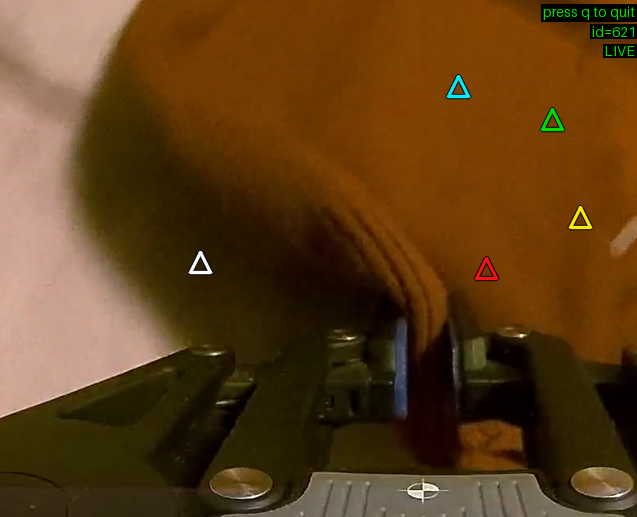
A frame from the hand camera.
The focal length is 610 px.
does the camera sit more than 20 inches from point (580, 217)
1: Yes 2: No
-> 2
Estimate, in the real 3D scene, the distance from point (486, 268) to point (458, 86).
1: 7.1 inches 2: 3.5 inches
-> 2
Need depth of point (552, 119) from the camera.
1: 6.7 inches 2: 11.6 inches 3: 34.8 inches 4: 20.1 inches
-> 2
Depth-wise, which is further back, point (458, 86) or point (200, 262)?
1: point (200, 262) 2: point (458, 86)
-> 2
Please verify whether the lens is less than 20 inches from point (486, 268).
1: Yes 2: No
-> 1
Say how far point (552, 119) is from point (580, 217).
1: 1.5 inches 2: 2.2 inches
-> 2
